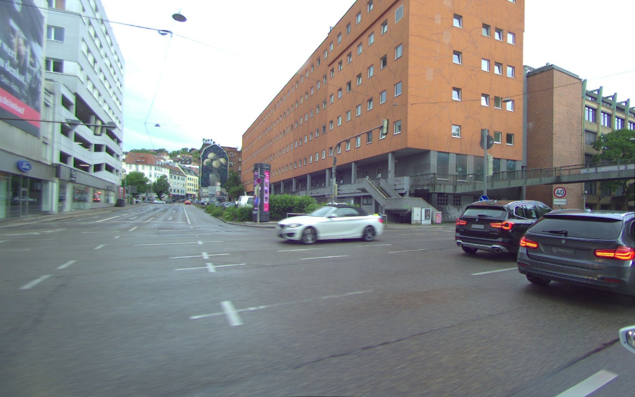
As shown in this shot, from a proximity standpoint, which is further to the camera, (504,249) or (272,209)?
(272,209)

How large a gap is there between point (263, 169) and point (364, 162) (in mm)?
23249

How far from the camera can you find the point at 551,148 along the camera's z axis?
42.1 m

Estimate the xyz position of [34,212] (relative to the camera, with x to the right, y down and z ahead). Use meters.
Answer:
(-24.22, 0.92, 27.64)

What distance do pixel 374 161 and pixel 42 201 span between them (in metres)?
36.5

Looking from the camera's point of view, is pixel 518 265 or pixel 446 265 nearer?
pixel 518 265

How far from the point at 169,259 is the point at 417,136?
1196 inches

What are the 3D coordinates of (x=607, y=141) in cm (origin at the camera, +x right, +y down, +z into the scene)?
(4486, -892, 5086)

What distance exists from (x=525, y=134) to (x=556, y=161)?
5119 millimetres

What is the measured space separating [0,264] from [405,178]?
101 ft

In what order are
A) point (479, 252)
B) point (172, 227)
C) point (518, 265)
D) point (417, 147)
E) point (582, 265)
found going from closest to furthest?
point (582, 265), point (518, 265), point (479, 252), point (172, 227), point (417, 147)

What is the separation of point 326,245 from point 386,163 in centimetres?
3218

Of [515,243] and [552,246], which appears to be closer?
[552,246]

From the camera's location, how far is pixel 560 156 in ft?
142

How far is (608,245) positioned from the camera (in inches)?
176

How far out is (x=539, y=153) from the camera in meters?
42.9

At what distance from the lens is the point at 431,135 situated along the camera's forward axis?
34579mm

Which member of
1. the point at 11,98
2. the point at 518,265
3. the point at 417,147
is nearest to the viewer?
the point at 518,265

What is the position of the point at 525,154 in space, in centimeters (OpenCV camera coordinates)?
(2807, -611, 4454)

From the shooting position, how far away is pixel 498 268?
5439 millimetres

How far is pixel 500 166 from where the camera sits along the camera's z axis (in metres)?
38.8

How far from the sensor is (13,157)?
2380cm

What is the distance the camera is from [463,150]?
36406 mm
